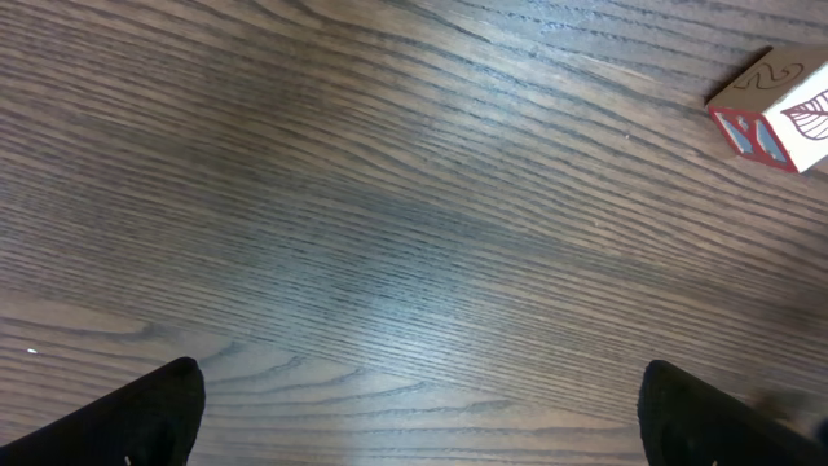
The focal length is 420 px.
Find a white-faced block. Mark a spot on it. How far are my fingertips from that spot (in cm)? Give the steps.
Where the fingertips would meet: at (411, 382), depth ≈ 9.5 cm
White-faced block: at (769, 109), depth ≈ 13.6 cm
Forward = object depth - fingertip depth = 13.6 - 9.5 = 4.1 cm
Right of the fingertips ≈ 11.6 cm
Down from the fingertips ≈ -7.4 cm
Distance = √(forward² + right² + down²) = √(4.1² + 11.6² + (-7.4)²) = 14.4 cm
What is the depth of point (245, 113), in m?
0.16
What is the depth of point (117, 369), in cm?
20.6
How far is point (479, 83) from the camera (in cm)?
16.0
